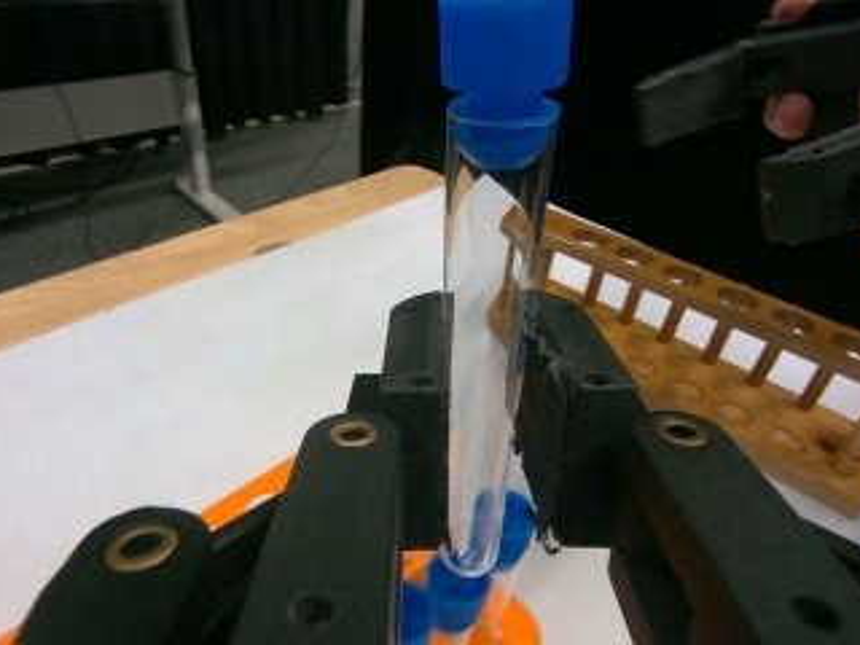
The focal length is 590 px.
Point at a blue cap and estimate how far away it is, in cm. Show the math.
Location: (458, 592)
Edge pixels: (429, 587), (478, 608)
Size in the image = sqrt((478 - 429)^2 + (608 - 587)^2) = 53 px
Real size ≈ 1.3 cm
Distance from the camera = focal length * real size / size in the image = 590 * 1.3 / 53 = 14.5 cm
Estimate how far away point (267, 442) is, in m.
0.32
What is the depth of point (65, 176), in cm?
188.1
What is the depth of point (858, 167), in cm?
13.9
